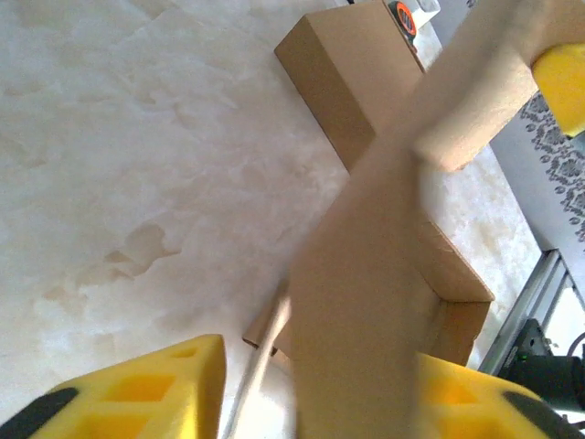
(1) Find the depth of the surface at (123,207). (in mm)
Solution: 228 mm or so.
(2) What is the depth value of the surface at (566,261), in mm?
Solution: Looks like 644 mm.
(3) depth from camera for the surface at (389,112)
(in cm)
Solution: About 34.6 cm.
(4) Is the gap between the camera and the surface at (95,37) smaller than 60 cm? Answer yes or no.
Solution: Yes
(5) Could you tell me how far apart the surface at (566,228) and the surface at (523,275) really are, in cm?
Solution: ~17.2 cm
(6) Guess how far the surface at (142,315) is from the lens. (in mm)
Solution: That's 217 mm.
